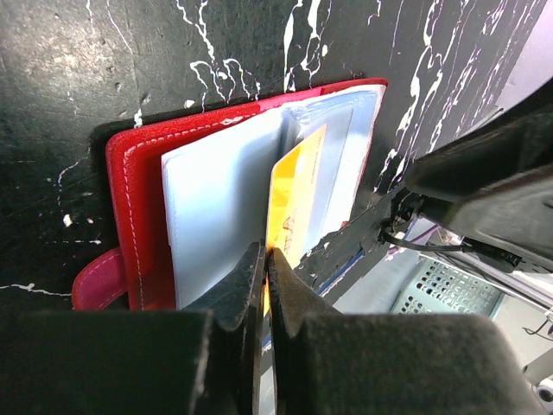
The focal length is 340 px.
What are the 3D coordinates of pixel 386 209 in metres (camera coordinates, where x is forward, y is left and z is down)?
(0.352, -0.121, 0.000)

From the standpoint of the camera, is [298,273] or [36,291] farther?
[298,273]

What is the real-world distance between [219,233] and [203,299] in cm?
4.7

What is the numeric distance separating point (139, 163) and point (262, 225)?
7.3 cm

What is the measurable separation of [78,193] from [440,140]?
0.38 m

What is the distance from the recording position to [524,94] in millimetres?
543

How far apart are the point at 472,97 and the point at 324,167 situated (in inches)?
12.65

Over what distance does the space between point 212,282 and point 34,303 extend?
0.06 metres

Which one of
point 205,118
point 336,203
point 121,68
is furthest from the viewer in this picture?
point 336,203

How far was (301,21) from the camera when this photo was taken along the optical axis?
5.04 inches

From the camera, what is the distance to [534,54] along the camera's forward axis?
50.7 cm

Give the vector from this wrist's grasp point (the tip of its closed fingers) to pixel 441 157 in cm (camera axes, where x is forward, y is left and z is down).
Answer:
(0.3, -7.9, -4.2)

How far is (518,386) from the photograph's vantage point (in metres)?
0.03

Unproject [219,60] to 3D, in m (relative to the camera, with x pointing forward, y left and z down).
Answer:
(0.109, 0.016, -0.048)

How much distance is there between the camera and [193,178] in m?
0.11

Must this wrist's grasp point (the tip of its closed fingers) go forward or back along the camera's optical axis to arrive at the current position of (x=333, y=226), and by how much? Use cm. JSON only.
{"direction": "forward", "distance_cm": 8.2}

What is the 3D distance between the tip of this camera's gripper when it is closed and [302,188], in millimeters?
35

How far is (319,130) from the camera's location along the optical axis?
0.15 meters

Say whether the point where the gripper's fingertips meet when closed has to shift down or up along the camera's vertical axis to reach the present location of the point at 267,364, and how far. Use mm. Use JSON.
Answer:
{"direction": "down", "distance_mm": 119}

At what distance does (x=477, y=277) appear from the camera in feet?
2.27

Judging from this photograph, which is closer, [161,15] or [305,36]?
[161,15]

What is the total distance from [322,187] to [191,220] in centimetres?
9.2

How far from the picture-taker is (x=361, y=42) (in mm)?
165

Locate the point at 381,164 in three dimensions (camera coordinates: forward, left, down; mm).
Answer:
(271, -89, -36)

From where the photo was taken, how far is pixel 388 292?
661mm

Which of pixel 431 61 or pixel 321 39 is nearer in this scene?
pixel 321 39

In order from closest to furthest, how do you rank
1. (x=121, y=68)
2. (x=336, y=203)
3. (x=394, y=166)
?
(x=121, y=68) → (x=336, y=203) → (x=394, y=166)
